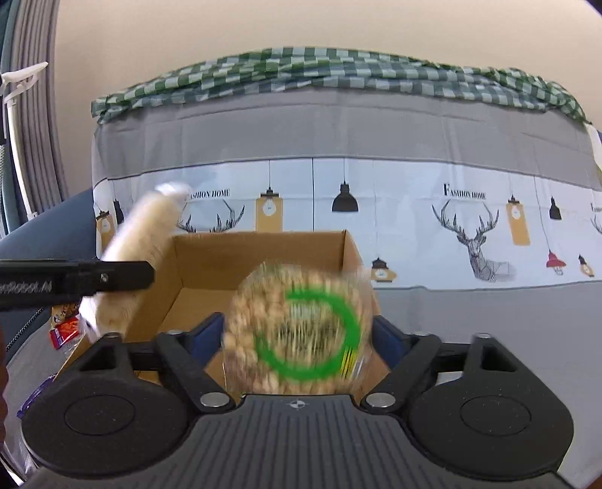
1. Can you tell how far point [381, 291] is from the camera?
(A) 773 mm (B) 299 mm (C) 481 mm (D) 1245 mm
C
2. Of point [500, 172] and point [169, 266], which lies nearer to the camera?
(A) point [169, 266] (B) point [500, 172]
A
3. What's the camera's distance to point [102, 122]?
(A) 558 mm (B) 1065 mm
A
4. Give me the depth of point [404, 259].
(A) 545 mm (B) 971 mm (C) 305 mm
A
5. How far away does point [165, 46] sit from the point where this was shot?
(A) 1413 mm (B) 629 mm (C) 943 mm
B
6. What distance separates point [247, 15] from the camera?
(A) 596 mm (B) 852 mm
A
7. Any idea how far point [404, 259] is from point [169, 266]?
(A) 439 mm (B) 633 mm (C) 914 mm (D) 304 mm
A
8. Give me the direct distance from point [381, 291] to point [165, 46].
(A) 924 mm (B) 526 mm
A
